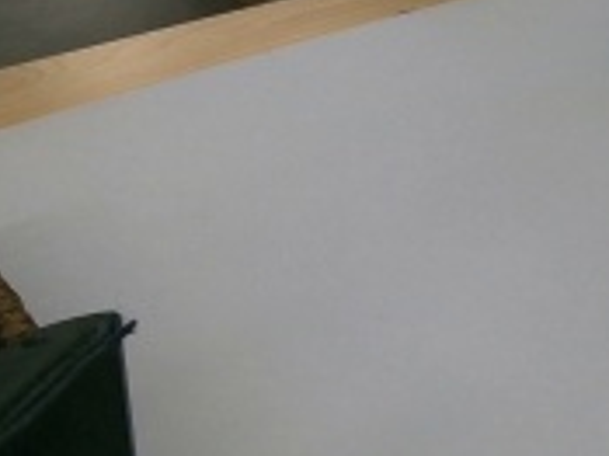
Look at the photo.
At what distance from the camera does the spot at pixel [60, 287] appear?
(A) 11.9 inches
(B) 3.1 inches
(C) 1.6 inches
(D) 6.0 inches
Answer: (A)
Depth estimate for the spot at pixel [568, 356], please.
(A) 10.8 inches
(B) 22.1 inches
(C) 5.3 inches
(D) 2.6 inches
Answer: (A)
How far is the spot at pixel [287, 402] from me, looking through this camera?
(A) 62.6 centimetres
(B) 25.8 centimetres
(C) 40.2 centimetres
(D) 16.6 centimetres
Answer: (B)
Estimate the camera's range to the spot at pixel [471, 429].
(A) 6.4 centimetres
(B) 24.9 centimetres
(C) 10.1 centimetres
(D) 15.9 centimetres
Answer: (B)
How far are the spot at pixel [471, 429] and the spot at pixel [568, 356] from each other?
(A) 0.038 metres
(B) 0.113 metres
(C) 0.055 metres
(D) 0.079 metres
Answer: (C)
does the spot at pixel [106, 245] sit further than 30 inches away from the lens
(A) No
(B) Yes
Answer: (A)
